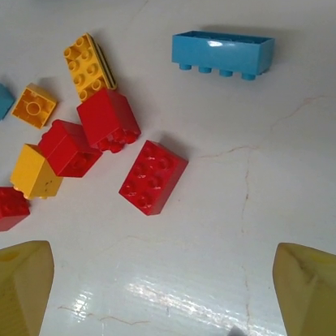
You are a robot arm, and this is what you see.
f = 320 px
Operator: Across, is the red lego at pixel x=153, y=177 bigger than 50 millimetres?
Robot: No.
Operator: what depth is the red lego at pixel x=153, y=177 at
A rough figure will do. Don't use digits.
Robot: Two hundred thirty-three millimetres.
Operator: Please compute the straight-line distance between the long blue lego at pixel x=223, y=53 and the red lego at pixel x=153, y=177. A rough figure will do. Don't use digits.
Robot: Ninety-eight millimetres.
